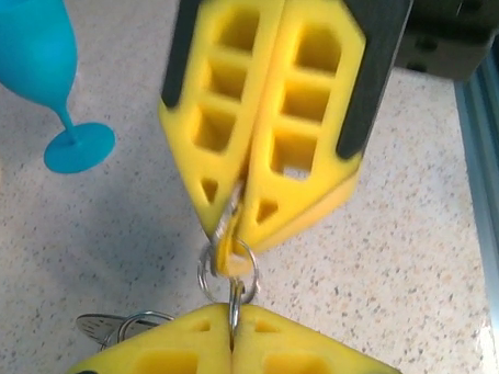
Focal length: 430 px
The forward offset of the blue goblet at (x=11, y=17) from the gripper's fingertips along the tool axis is 24.4 centimeters.
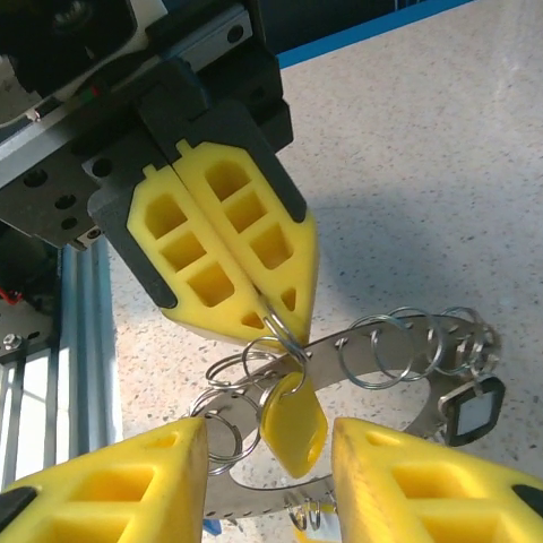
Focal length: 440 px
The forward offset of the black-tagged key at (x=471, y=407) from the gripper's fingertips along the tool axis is 4.7 centimeters.
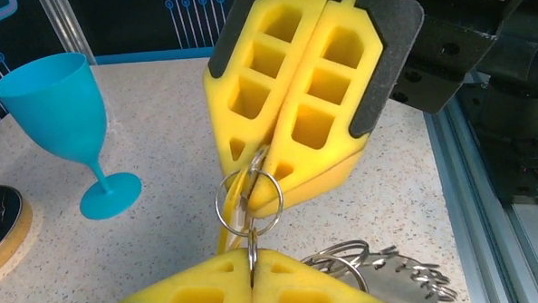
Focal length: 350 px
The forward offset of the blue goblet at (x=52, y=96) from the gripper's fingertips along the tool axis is 21.3 centimeters.
